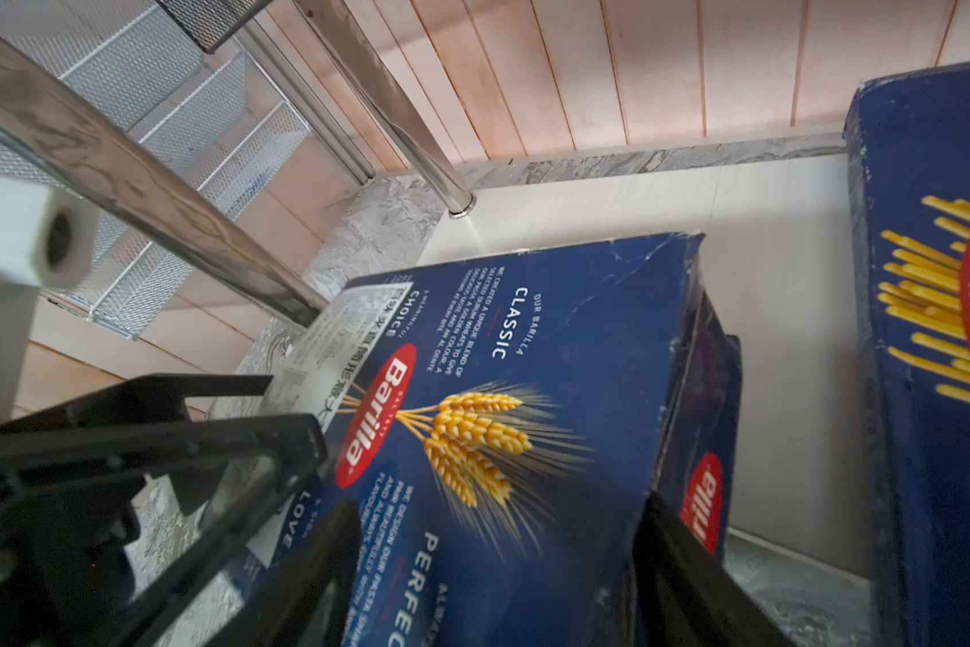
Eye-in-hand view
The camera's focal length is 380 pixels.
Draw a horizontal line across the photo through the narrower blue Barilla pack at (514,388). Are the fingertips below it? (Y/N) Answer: Y.
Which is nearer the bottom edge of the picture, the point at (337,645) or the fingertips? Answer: The point at (337,645).
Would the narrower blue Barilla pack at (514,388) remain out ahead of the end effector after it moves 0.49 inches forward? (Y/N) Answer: Y.
